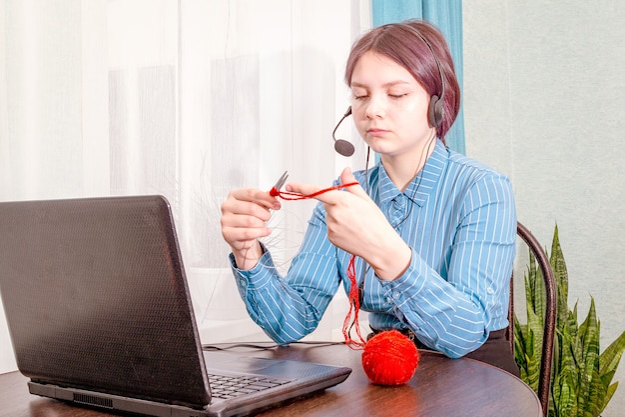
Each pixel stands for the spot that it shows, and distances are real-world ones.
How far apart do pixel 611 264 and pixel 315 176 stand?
1.36 meters

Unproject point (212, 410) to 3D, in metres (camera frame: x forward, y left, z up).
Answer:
(0.73, 0.10, -0.20)

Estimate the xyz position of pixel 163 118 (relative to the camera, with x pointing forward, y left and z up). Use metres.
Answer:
(1.65, 0.34, 0.20)

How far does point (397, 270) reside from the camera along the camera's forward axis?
105 centimetres

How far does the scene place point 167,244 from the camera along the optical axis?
70cm

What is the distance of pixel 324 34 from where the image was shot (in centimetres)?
204

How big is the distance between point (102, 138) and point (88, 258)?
0.82 metres

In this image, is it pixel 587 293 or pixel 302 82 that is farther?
pixel 587 293

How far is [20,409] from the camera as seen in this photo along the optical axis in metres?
0.88

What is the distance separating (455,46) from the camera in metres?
2.55

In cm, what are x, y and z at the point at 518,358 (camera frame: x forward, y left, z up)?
(229, -65, -47)

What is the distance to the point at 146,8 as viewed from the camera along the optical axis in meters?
1.61

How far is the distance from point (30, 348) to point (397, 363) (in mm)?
452

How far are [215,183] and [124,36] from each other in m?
0.40

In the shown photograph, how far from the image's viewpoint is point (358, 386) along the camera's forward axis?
3.08 feet

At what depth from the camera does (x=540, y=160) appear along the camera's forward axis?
295 centimetres

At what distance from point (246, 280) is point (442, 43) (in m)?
0.62

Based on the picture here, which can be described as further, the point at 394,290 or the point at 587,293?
the point at 587,293

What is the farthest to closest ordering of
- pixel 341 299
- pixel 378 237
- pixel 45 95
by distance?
1. pixel 341 299
2. pixel 45 95
3. pixel 378 237

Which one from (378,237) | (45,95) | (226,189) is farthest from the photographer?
(226,189)

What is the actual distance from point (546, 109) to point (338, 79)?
1.19m

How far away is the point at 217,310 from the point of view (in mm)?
1772

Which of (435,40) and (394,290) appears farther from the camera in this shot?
(435,40)
